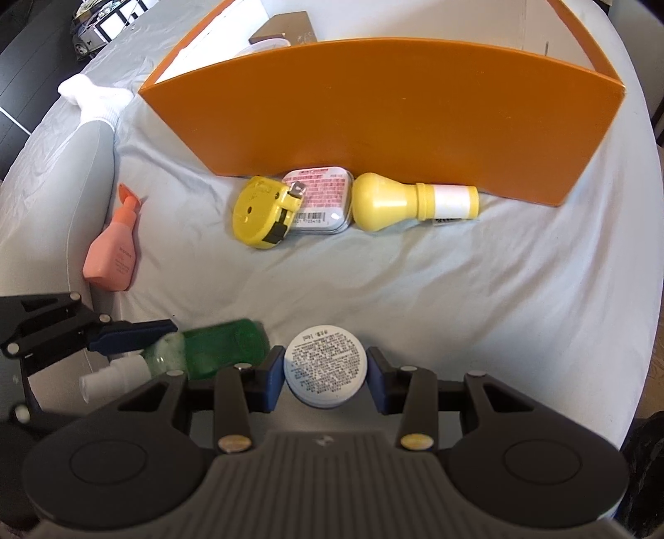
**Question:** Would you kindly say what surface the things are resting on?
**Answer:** They are resting on a surface covered with a wrinkled, pale grey-white cloth.

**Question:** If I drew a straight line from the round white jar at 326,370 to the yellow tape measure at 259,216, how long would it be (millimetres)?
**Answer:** Approx. 117 mm

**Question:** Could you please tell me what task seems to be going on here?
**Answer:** The gripper seems to be picking up small items, possibly to put them in the open box.

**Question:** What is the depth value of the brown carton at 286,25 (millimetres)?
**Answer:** Approx. 229 mm

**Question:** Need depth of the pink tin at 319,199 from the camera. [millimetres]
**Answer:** Approx. 198 mm

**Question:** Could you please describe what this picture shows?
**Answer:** A black gripper holds a round white item with printed text, with a green bottle, a coral spray bottle, a yellow tape measure, a pink and white tin and a yellow bottle nearby, in front of an open orange box.

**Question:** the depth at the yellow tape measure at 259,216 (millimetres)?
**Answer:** Approx. 196 mm

